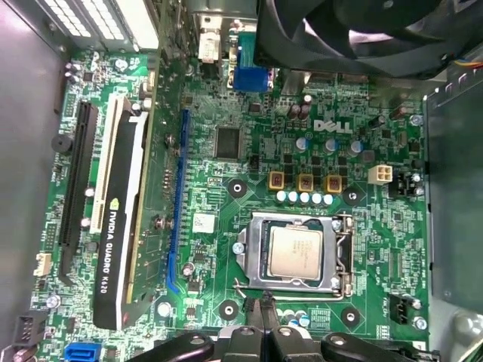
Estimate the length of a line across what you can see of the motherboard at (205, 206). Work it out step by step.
Real size ≈ 24.5 cm
Endpoints: (47, 206), (426, 206)
Apparent size = 426 - 47 = 379 px
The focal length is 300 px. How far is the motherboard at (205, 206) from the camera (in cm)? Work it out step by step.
Depth = focal length * real size / apparent size = 300 * 24.5 / 379 = 19.4 cm
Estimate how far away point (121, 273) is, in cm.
11.4
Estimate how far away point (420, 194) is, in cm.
18.6
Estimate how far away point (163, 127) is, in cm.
13.9
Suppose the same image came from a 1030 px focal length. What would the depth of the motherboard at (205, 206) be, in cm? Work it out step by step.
Depth = focal length * real size / apparent size = 1030 * 24.5 / 379 = 66.6 cm
